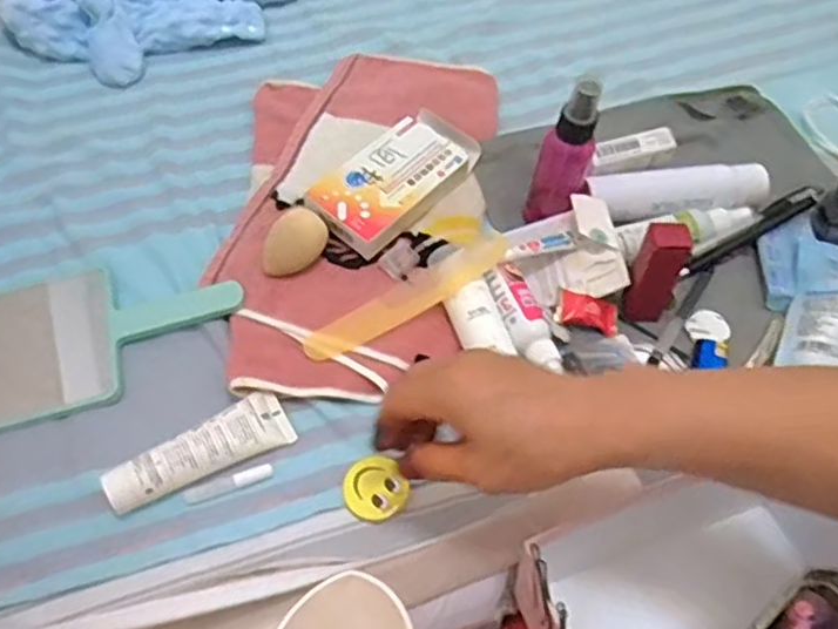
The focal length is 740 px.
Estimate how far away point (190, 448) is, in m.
0.474
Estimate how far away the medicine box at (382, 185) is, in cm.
59.2
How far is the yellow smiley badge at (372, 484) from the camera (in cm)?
48.9
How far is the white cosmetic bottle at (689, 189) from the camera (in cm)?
59.7
